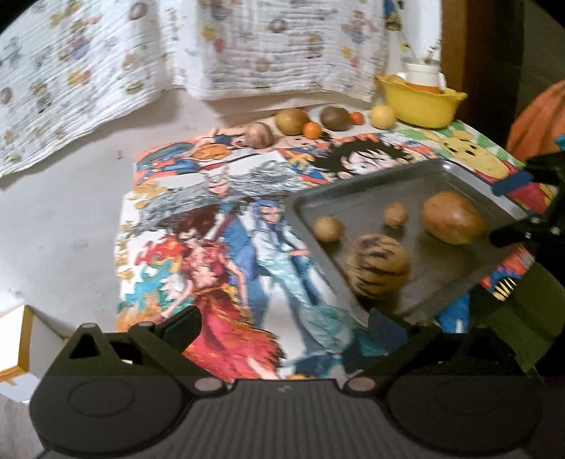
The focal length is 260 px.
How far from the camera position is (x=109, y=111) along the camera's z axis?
0.35m

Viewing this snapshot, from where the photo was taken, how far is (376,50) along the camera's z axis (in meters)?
0.45

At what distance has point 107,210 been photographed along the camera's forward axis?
0.49 m

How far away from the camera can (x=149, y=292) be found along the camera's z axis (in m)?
0.23

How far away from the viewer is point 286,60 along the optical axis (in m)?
0.43

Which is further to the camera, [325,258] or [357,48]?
[357,48]

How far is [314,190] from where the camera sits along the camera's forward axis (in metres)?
0.31

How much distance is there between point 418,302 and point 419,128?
1.586 feet

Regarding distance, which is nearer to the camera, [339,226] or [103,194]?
[339,226]

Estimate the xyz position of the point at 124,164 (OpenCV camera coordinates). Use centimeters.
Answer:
(-33.5, -16.8, 45.2)

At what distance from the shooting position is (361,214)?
294 mm

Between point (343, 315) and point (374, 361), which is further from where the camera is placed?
point (343, 315)

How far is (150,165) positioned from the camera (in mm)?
413

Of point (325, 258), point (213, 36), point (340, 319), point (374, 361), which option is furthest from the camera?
point (213, 36)

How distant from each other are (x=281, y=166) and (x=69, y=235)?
53.5 centimetres

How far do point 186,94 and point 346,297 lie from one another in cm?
46.8

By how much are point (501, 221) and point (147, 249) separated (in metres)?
0.44

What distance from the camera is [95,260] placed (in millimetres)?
548

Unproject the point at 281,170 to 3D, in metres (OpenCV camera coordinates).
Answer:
(-0.005, -0.109, 0.374)

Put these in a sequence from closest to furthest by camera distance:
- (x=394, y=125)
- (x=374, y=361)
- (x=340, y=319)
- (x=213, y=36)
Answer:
(x=374, y=361) < (x=340, y=319) < (x=213, y=36) < (x=394, y=125)

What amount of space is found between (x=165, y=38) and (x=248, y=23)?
15.2 cm

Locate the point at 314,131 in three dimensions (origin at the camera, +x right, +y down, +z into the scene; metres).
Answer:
(0.053, -0.208, 0.447)

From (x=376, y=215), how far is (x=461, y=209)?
0.332 feet
